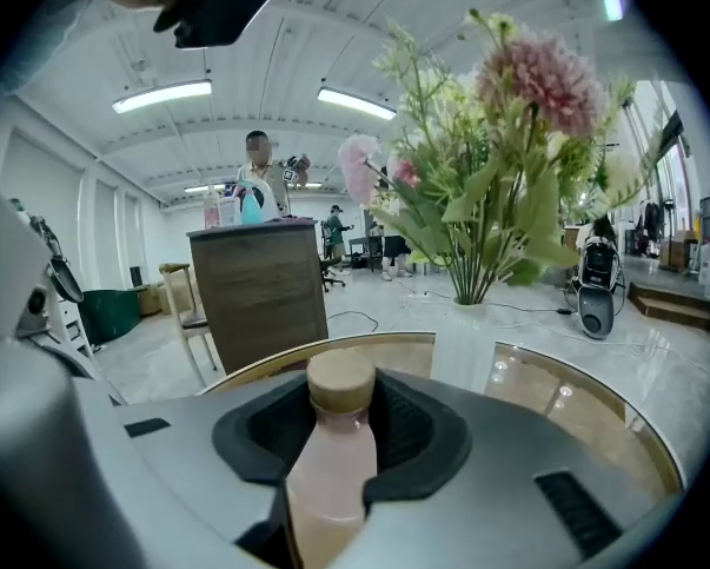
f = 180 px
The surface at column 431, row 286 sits 235 centimeters from the camera.
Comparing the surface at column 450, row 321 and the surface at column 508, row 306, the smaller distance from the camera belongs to the surface at column 450, row 321.
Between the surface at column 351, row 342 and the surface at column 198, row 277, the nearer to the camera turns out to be the surface at column 351, row 342.
